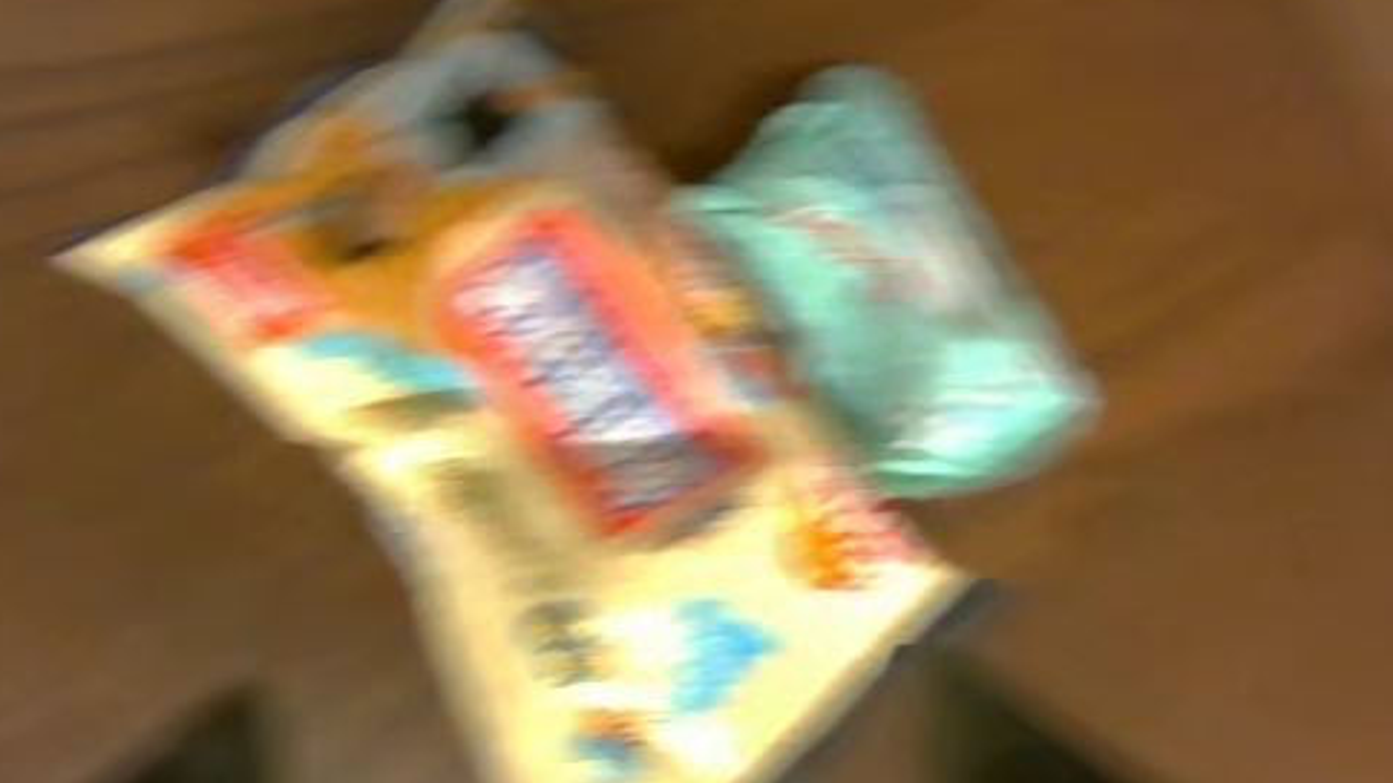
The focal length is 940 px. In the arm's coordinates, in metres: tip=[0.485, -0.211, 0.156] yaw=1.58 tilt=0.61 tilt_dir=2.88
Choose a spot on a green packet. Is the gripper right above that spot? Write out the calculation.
Green packet: at (844, 217)
Where the gripper would land: (474, 634)
Offset right in the picture ≈ 0.104 m
Offset up in the picture ≈ 0.113 m
Picture right, in the arm's axes = (cos(yaw), sin(yaw)) = (cos(1.58), sin(1.58)) = (-0.009, 1.000)
Picture up, in the arm's axes = (-sin(yaw), cos(yaw)) = (-1.000, -0.009)
Move = offset right × picture right + offset up × picture up = 0.104 × (-0.009, 1.000) + 0.113 × (-1.000, -0.009) = (-0.114, 0.103) m
Goal = tip + move = (0.485, -0.211) + (-0.114, 0.103) = (0.371, -0.108) m
Distance to move = √((-0.114)² + 0.103²) = 0.154 m
Lined up (within 0.02 m)? 0.154 ≥ 0.02, so no
